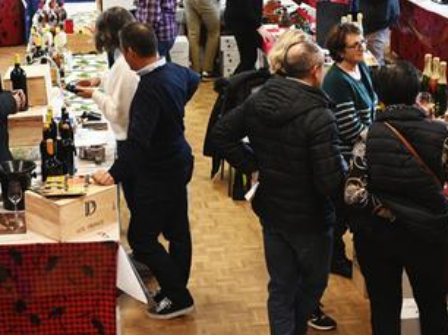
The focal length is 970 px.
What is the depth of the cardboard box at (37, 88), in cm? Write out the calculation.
Endpoints: (36, 64), (41, 108)
Actual size ≈ 23.9 cm
Size in pixels = √((41 − 36)² + (108 − 64)²) = 44 px
Depth = focal length × actual size / size in pixels = 970 × 23.9 / 44 = 526.9 cm
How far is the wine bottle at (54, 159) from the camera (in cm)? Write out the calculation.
Endpoints: (51, 138), (53, 176)
Actual size ≈ 17.0 cm
Size in pixels = √((53 − 51)² + (176 − 138)²) = 38 px
Depth = focal length × actual size / size in pixels = 970 × 17.0 / 38 = 433.9 cm
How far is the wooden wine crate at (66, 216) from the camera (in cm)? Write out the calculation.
Endpoints: (24, 218), (119, 209)
Actual size ≈ 38.3 cm
Size in pixels = √((119 − 24)² + (218 − 209)²) = 95 px
Depth = focal length × actual size / size in pixels = 970 × 38.3 / 95 = 391.1 cm
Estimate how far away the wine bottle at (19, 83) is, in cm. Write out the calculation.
Endpoints: (16, 62), (23, 111)
Actual size ≈ 26.3 cm
Size in pixels = √((23 − 16)² + (111 − 62)²) = 49 px
Depth = focal length × actual size / size in pixels = 970 × 26.3 / 49 = 520.6 cm
